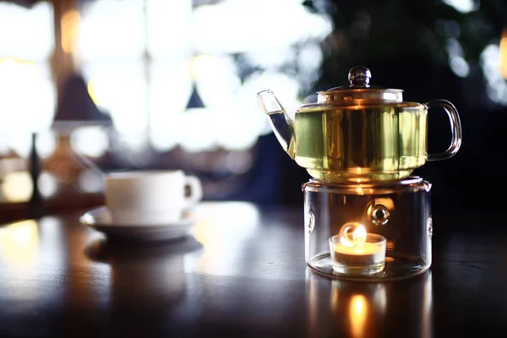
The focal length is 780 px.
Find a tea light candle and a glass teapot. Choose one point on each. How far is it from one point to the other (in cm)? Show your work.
Tea light candle: pixel (357, 251), depth ≈ 64.6 cm
Glass teapot: pixel (359, 132), depth ≈ 61.3 cm
Gap across the image ≈ 9.7 cm
Depth gap = 64.6 - 61.3 = 3.3 cm
Straight-line distance = sqrt(gap across the image^2 + depth gap^2) = sqrt(9.7^2 + 3.3^2) = 10.2 cm
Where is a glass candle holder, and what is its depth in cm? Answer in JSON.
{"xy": [380, 224], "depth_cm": 67.5}
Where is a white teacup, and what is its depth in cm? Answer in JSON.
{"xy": [149, 196], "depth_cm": 81.9}
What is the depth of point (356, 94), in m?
0.629
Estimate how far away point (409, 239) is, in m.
0.676
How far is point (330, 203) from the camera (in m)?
0.667
